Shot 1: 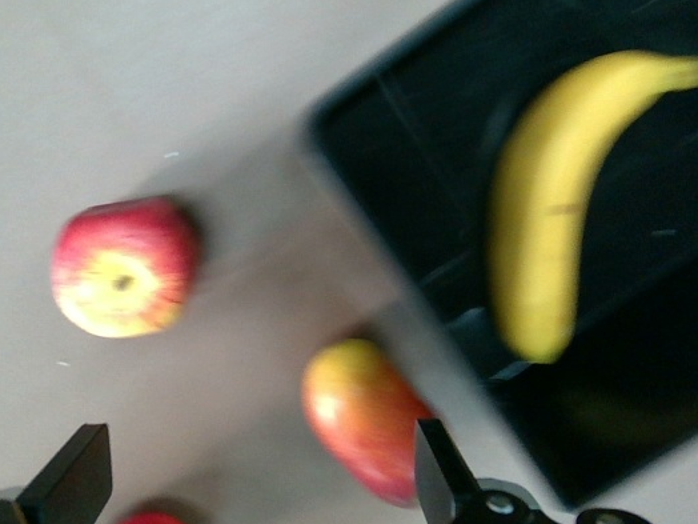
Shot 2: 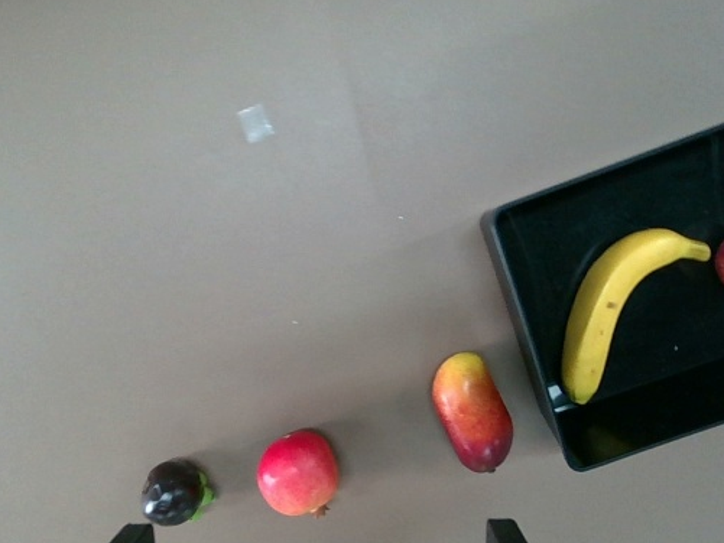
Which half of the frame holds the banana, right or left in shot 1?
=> right
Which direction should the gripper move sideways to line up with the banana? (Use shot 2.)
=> right
